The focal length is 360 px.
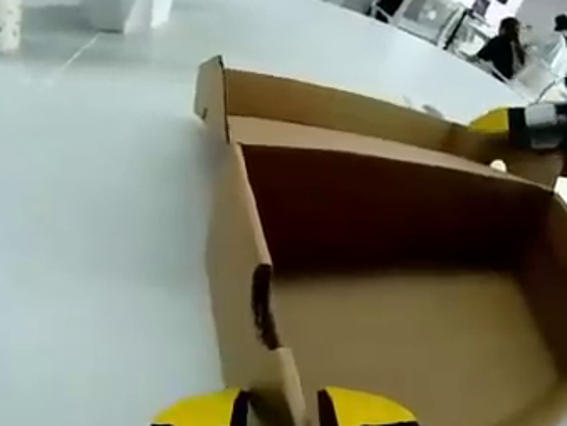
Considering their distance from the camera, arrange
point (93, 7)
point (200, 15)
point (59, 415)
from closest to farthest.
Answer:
point (59, 415) < point (93, 7) < point (200, 15)

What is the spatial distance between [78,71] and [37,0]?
37.6cm

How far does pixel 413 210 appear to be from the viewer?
0.215 metres

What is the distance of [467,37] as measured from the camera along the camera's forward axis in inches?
109.15

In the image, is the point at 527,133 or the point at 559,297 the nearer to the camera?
the point at 559,297

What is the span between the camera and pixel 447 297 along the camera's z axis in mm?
235

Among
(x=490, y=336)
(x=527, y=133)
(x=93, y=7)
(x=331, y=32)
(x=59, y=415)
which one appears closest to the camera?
(x=59, y=415)

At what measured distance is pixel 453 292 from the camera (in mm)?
241

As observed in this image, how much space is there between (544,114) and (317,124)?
0.717 ft

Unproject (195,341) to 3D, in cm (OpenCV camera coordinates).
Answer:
(-4.7, 6.8, 17.6)

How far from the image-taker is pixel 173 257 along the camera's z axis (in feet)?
0.680

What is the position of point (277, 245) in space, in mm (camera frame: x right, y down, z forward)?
(-3, 19, 202)

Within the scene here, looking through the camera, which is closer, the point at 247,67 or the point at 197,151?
the point at 197,151

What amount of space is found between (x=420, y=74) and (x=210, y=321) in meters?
0.642

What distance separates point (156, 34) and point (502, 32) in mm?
3024

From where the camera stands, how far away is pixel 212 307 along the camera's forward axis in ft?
0.628

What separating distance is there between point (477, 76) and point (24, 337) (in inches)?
44.44

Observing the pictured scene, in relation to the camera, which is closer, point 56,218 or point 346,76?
point 56,218

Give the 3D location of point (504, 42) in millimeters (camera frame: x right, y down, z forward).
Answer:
(1824, -1456, 2294)

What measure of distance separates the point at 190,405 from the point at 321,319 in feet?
0.373

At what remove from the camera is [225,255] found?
0.489 ft

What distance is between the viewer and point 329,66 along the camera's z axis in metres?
0.495

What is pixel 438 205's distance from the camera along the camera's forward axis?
220 millimetres
